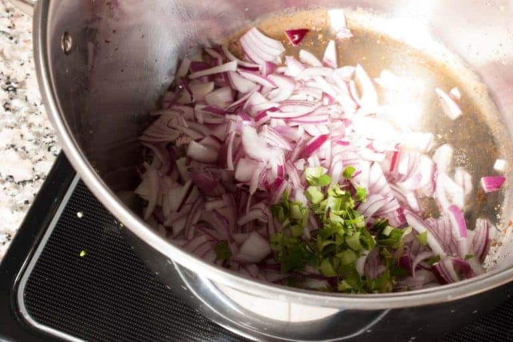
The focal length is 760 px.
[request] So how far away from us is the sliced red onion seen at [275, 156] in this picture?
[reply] Roughly 15.3 in.
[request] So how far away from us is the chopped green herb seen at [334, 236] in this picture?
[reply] Roughly 14.1 in.
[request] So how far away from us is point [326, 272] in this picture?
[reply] Roughly 13.5 in.
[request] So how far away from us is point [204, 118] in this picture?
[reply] Roughly 16.0 in.
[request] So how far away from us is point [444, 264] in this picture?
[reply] Roughly 14.5 in.
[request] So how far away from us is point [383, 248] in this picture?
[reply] Roughly 14.4 in.
